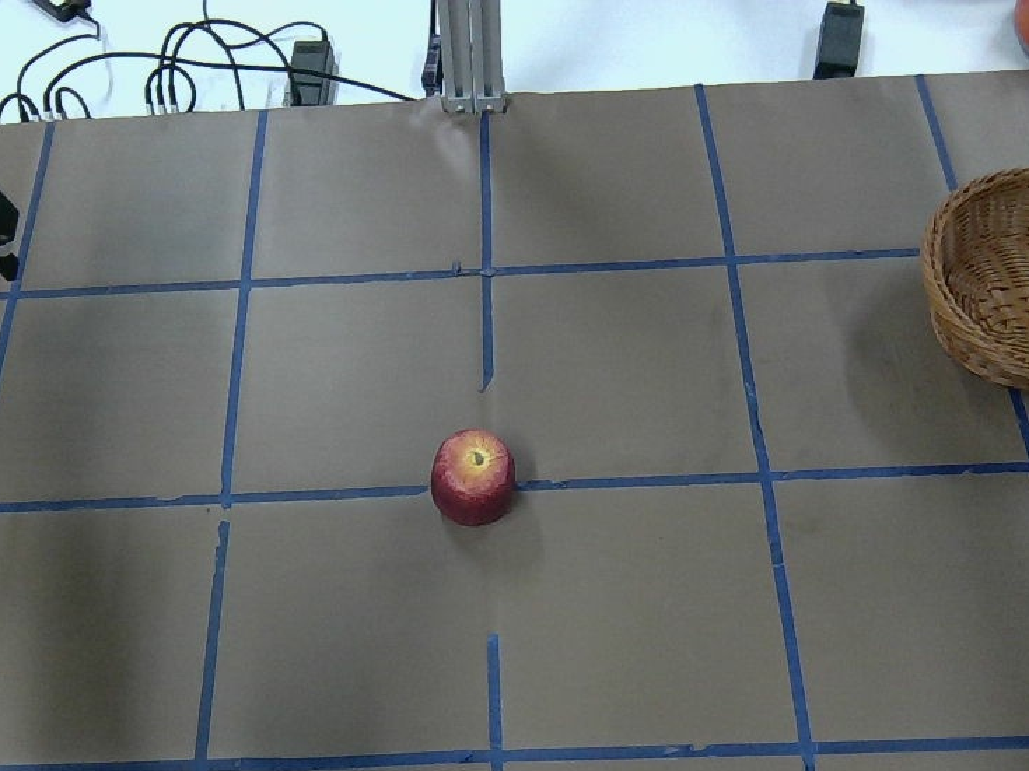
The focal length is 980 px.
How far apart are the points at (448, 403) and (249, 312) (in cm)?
23.2
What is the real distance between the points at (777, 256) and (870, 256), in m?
0.088
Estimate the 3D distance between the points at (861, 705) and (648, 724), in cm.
17.2
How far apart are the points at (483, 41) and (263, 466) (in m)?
0.481
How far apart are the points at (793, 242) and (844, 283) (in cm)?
6.8
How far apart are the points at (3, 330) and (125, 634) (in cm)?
36.3
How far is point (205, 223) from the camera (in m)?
1.030
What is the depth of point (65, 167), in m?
1.078
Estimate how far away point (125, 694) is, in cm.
82.8
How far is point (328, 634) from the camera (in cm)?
83.6
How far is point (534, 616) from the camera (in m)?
0.833
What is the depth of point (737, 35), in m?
1.211
